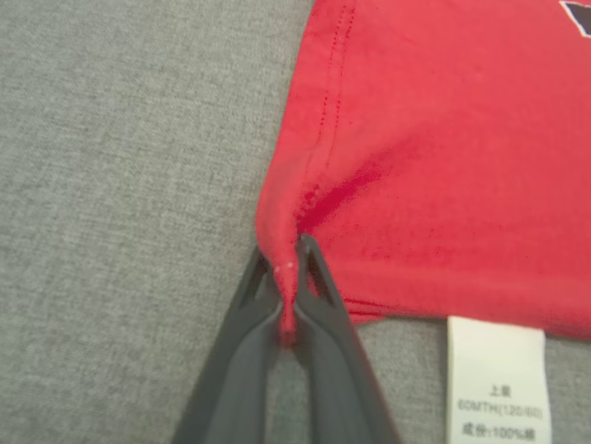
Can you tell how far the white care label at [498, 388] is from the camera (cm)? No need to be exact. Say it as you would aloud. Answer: ten centimetres
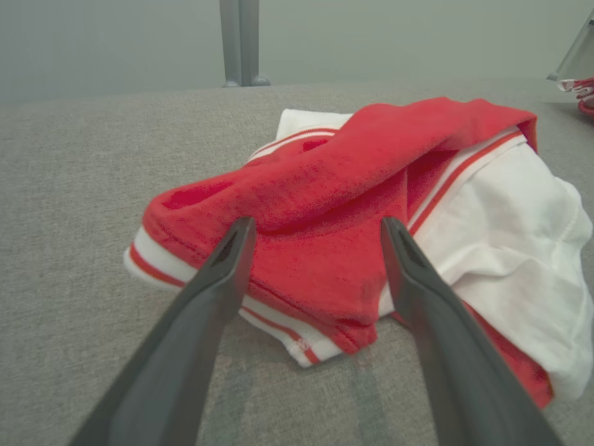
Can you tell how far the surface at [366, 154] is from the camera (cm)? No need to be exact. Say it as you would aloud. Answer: twelve centimetres
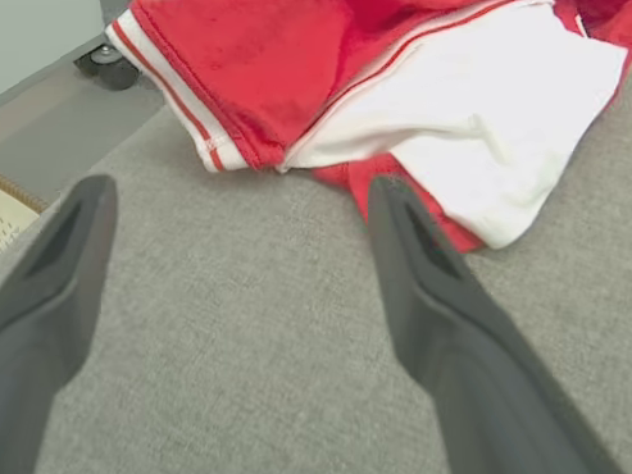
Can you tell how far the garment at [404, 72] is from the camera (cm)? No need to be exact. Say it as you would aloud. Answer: twenty-eight centimetres
